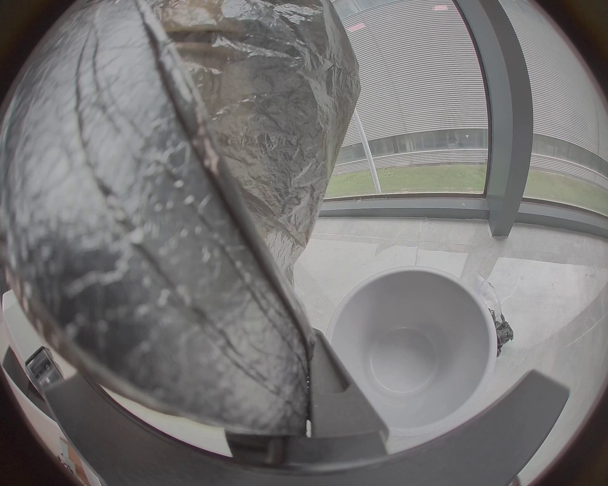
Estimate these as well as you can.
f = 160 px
Depth check: which is nearer the camera, the surface at column 421, row 338 or the surface at column 442, row 327? Tell me briefly.
That's the surface at column 442, row 327.
Let me know the depth of the surface at column 353, row 338. (in millimeters) Tell me briefly.
Maybe 230 mm.
How far away from the viewer does the surface at column 398, row 364 sit? (in millimeters) Tell me briefly.
Maybe 255 mm.
